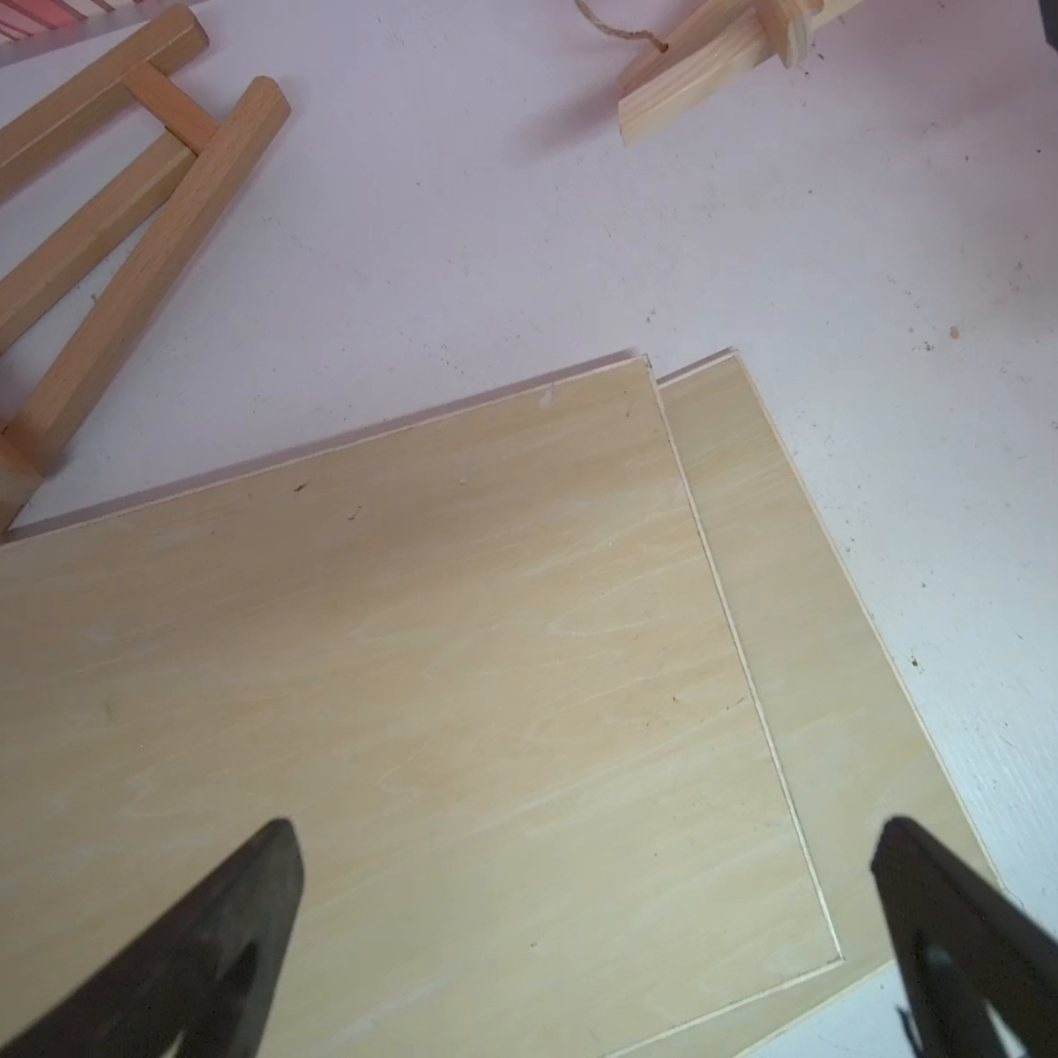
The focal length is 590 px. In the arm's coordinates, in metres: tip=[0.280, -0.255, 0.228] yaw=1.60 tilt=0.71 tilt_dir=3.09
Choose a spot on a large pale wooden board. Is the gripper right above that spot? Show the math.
Large pale wooden board: at (404, 641)
Going straight down, the gripper lands at: (558, 731)
Error right in the image ≈ -0.081 m
Error up in the image ≈ 0.043 m
Image right, in the arm's axes = (cos(yaw), sin(yaw)) = (cos(1.60), sin(1.60)) = (-0.029, 1.000)
Image up, in the arm's axes = (-sin(yaw), cos(yaw)) = (-1.000, -0.029)
Move = error right × image right + error up × image up = -0.081 × (-0.029, 1.000) + 0.043 × (-1.000, -0.029) = (-0.041, -0.082) m
New position = tip + move = (0.280, -0.255) + (-0.041, -0.082) = (0.239, -0.337) m
Distance to move = √((-0.041)² + (-0.082)²) = 0.092 m
Lined up (within 0.02 m)? 0.092 ≥ 0.02, so no
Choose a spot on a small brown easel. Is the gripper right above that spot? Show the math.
Small brown easel: at (192, 167)
Going straight down, the gripper lands at: (558, 731)
Error right in the image ≈ -0.201 m
Error up in the image ≈ 0.279 m
Image right, in the arm's axes = (cos(yaw), sin(yaw)) = (cos(1.60), sin(1.60)) = (-0.029, 1.000)
Image up, in the arm's axes = (-sin(yaw), cos(yaw)) = (-1.000, -0.029)
Move = error right × image right + error up × image up = -0.201 × (-0.029, 1.000) + 0.279 × (-1.000, -0.029) = (-0.273, -0.209) m
New position = tip + move = (0.280, -0.255) + (-0.273, -0.209) = (0.007, -0.464) m
Distance to move = √((-0.273)² + (-0.209)²) = 0.344 m
Lined up (within 0.02 m)? 0.344 ≥ 0.02, so no
